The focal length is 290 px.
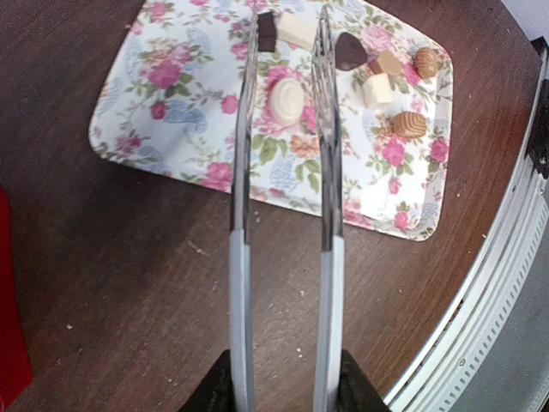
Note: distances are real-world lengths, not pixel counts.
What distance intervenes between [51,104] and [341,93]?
0.798 ft

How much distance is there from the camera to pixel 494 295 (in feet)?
0.943

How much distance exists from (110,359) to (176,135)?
186 mm

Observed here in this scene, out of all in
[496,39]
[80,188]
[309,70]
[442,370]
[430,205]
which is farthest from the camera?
[496,39]

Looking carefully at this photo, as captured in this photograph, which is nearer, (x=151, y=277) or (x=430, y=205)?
(x=151, y=277)

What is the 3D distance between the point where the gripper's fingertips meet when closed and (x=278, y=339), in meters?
0.137

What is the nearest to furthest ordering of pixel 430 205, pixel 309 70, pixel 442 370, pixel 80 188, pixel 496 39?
1. pixel 80 188
2. pixel 309 70
3. pixel 430 205
4. pixel 442 370
5. pixel 496 39

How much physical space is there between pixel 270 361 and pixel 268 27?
10.48 inches

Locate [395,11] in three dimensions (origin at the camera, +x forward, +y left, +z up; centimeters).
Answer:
(24.8, -12.5, 22.4)

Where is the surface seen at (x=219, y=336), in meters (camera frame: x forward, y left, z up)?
(0.209, 0.049, -0.095)

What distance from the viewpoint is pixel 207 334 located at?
0.678ft

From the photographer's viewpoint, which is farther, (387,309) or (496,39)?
(496,39)

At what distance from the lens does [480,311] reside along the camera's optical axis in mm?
282

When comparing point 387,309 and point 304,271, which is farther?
point 387,309

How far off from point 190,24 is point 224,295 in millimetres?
220

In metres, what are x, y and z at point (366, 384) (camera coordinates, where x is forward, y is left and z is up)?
(0.069, -0.023, -0.047)

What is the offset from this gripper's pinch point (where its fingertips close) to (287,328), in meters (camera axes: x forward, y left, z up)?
(0.130, -0.003, -0.039)

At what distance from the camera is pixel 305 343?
0.227m

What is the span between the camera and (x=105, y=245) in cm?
18.7

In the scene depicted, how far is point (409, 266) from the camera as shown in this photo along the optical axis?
25.1 centimetres

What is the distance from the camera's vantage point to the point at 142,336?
194 mm

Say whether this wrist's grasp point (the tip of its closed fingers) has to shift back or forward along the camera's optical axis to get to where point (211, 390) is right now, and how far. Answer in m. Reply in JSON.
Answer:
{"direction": "back", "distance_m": 0.027}

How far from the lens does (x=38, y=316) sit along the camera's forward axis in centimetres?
17.0

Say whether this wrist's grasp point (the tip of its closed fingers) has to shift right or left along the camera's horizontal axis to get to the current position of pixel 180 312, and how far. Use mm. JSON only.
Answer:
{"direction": "left", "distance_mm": 78}

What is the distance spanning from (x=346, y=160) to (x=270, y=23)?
0.411 feet

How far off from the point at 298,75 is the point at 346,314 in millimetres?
204

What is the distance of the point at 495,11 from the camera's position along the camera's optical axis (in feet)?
1.004
